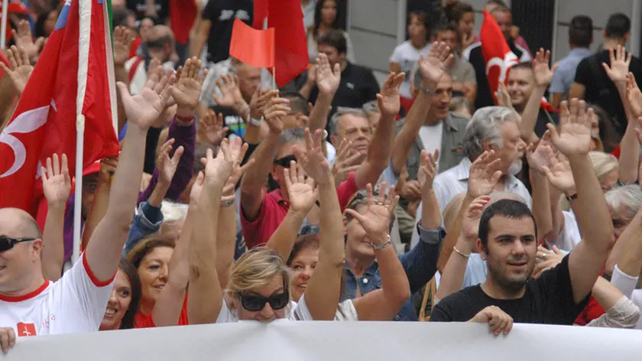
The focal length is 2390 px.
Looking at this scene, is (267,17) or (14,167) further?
(267,17)

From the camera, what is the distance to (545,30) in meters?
26.4

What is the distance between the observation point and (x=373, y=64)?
2708 centimetres

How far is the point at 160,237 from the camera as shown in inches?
458

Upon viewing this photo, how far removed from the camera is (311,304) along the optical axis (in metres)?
9.73

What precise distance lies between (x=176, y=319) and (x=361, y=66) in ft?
36.5

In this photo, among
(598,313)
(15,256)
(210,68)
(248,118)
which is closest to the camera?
(15,256)

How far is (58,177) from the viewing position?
10.6 m

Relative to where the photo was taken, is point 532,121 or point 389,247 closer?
point 389,247

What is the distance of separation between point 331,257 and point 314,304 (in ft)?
0.67

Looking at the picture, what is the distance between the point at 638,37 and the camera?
25.4m

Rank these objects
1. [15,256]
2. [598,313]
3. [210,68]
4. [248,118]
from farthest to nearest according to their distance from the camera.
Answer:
[210,68] → [248,118] → [598,313] → [15,256]

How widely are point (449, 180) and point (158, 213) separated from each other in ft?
9.97

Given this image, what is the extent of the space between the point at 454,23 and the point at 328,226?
47.3 ft

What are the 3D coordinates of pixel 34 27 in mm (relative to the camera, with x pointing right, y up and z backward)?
(-2966, 1584, -24719)

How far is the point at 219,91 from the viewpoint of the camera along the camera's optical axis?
60.3ft

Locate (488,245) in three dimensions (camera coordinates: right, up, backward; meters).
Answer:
(0.71, -0.27, -10.05)

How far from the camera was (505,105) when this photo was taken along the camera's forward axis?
17609 millimetres

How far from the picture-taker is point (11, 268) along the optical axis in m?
8.98

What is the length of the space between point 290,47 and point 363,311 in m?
5.85

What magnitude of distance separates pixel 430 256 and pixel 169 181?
143 centimetres

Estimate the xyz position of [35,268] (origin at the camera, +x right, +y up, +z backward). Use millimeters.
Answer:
(-1097, -339, -9187)

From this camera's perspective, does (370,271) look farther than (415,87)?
No
